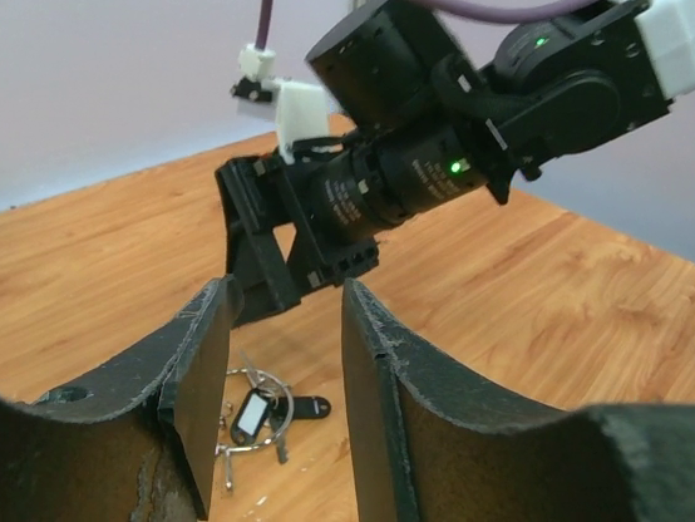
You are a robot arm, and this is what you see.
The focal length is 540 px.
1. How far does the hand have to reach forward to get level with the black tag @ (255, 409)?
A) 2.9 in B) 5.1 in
A) 2.9 in
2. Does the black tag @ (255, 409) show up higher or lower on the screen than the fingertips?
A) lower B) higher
A) lower
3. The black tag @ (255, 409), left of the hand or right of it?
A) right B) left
B) left
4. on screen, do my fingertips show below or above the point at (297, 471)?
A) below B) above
B) above
